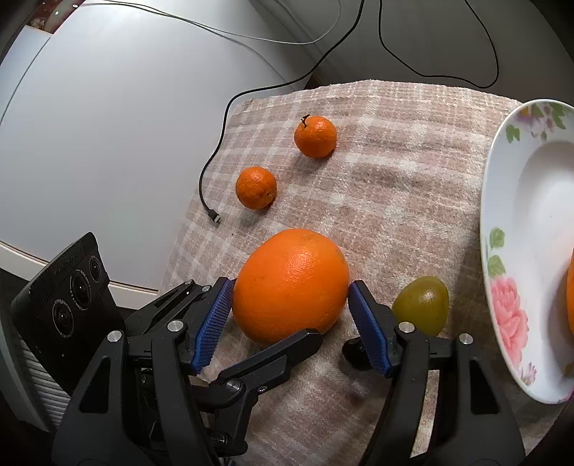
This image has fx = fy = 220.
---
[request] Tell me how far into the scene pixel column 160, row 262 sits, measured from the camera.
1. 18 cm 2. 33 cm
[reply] 2. 33 cm
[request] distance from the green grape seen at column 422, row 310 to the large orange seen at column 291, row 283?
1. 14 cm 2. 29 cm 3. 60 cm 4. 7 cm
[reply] 4. 7 cm
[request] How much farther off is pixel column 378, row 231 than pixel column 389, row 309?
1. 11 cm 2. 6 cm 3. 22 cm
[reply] 2. 6 cm
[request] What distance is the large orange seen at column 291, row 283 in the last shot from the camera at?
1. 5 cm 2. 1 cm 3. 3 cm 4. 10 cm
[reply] 4. 10 cm
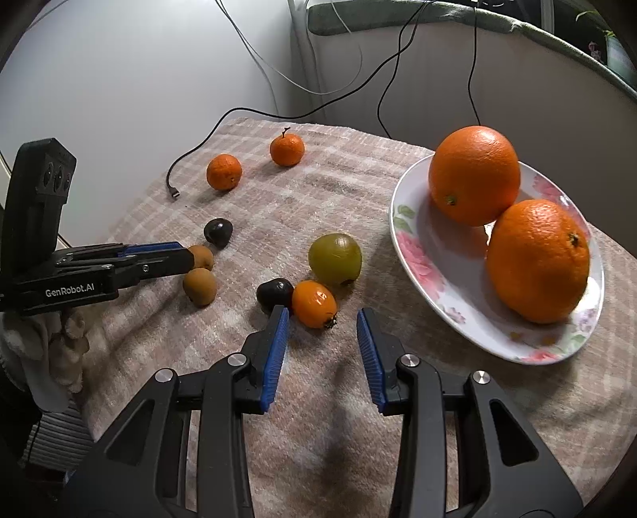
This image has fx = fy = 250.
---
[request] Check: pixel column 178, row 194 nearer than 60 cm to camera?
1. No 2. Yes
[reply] 2. Yes
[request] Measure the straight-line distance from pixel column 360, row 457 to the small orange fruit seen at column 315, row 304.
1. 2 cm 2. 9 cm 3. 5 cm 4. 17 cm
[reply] 2. 9 cm
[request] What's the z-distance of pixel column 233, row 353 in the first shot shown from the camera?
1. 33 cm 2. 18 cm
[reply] 2. 18 cm
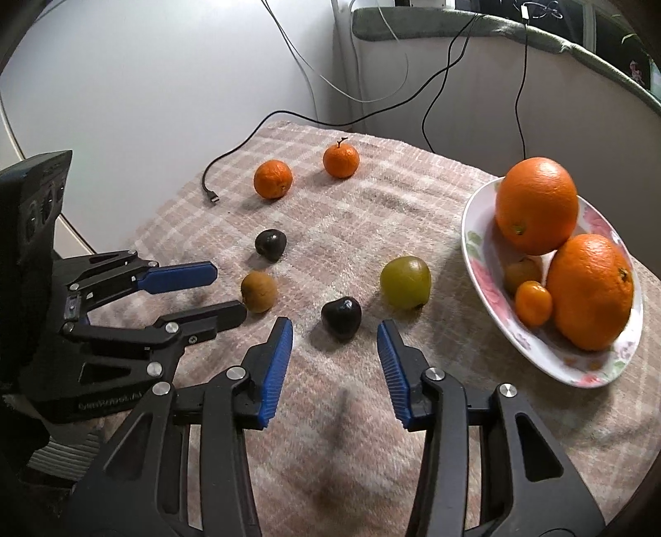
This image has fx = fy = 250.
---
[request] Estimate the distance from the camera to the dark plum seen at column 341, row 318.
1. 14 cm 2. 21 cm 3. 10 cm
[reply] 1. 14 cm
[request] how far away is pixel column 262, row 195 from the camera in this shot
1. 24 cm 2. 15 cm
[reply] 1. 24 cm
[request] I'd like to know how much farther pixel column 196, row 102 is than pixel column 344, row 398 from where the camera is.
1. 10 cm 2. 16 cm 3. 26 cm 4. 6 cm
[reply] 2. 16 cm
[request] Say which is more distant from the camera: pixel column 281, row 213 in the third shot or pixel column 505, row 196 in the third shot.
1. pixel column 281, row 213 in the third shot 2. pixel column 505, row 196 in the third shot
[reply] 1. pixel column 281, row 213 in the third shot
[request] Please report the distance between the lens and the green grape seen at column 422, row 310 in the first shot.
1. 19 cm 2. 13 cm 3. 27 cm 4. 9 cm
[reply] 4. 9 cm
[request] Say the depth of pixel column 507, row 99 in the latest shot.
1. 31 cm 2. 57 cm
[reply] 1. 31 cm
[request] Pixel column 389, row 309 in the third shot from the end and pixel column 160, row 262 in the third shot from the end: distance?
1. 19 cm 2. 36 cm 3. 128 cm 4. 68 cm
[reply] 2. 36 cm
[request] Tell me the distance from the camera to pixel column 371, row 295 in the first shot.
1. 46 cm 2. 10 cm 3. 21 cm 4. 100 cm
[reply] 2. 10 cm
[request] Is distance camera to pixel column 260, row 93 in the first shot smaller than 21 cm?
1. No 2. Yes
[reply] 1. No
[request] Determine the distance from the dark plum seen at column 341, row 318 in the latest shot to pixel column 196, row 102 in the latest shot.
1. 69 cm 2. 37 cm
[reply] 2. 37 cm
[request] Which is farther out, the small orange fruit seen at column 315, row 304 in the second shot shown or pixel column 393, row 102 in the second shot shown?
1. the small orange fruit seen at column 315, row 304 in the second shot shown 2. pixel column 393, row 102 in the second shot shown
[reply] 2. pixel column 393, row 102 in the second shot shown
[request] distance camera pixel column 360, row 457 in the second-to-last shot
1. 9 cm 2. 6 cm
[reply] 1. 9 cm
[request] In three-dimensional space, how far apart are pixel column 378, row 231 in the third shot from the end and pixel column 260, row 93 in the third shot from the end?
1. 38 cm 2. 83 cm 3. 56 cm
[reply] 1. 38 cm
